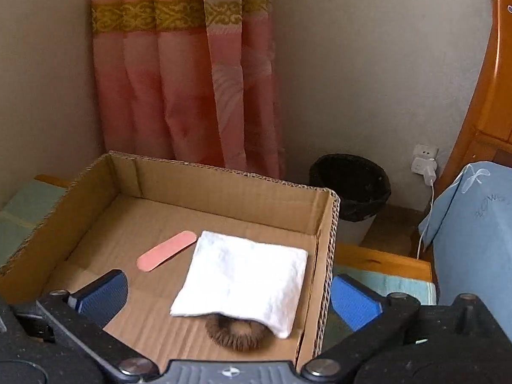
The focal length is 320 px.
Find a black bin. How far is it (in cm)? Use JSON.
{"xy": [350, 188], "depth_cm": 98.7}
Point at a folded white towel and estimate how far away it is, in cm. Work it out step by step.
Position in the image: (241, 282)
Edge pixels: (187, 272), (300, 295)
Size in pixels = √((300 - 187)² + (295 - 272)²) = 115 px
Real size ≈ 10.3 cm
Distance = focal length × real size / size in pixels = 320 × 10.3 / 115 = 28.7 cm
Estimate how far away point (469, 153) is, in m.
0.69
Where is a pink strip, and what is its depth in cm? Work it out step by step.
Position in the image: (167, 256)
Edge pixels: (137, 268), (194, 233)
Size in pixels = √((194 - 137)² + (268 - 233)²) = 67 px
Real size ≈ 6.8 cm
Distance = focal length × real size / size in pixels = 320 × 6.8 / 67 = 32.5 cm
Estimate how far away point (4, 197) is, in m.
0.40
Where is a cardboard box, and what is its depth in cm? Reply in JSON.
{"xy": [327, 233], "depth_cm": 26.2}
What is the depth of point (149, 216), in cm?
34.5
